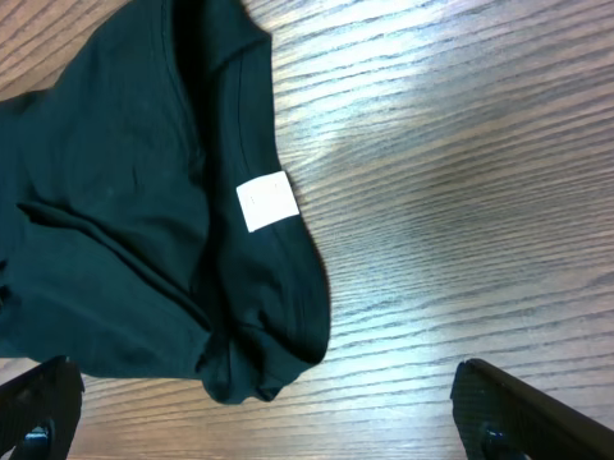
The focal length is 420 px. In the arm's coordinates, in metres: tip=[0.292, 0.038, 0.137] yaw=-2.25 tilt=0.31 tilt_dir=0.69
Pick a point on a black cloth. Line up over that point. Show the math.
Black cloth: at (58, 243)
Going straight down, the gripper lands at: (347, 200)
Gap right in the image: about -0.169 m
Gap up in the image: about -0.033 m
Image right, in the arm's axes = (cos(yaw), sin(yaw)) = (cos(-2.25), sin(-2.25)) = (-0.628, -0.778)
Image up, in the arm's axes = (-sin(yaw), cos(yaw)) = (0.778, -0.628)
Move = gap right * image right + gap up * image up = -0.169 * (-0.628, -0.778) + (-0.033) * (0.778, -0.628) = (0.080, 0.152) m
New position = tip + move = (0.292, 0.038) + (0.080, 0.152) = (0.372, 0.190) m
Length of the move = sqrt(0.080^2 + 0.152^2) = 0.172 m
Lined up already (within 0.02 m)? 0.172 >= 0.02, so no
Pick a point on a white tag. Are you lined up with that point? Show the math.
White tag: at (265, 192)
Going straight down, the gripper lands at: (347, 200)
Gap right in the image: about -0.045 m
Gap up in the image: about 0.003 m
Image right, in the arm's axes = (cos(yaw), sin(yaw)) = (cos(-2.25), sin(-2.25)) = (-0.628, -0.778)
Image up, in the arm's axes = (-sin(yaw), cos(yaw)) = (0.778, -0.628)
Move = gap right * image right + gap up * image up = -0.045 * (-0.628, -0.778) + 0.003 * (0.778, -0.628) = (0.031, 0.033) m
New position = tip + move = (0.292, 0.038) + (0.031, 0.033) = (0.323, 0.071) m
Length of the move = sqrt(0.031^2 + 0.033^2) = 0.045 m
Lined up (within 0.02 m)? 0.045 >= 0.02, so no
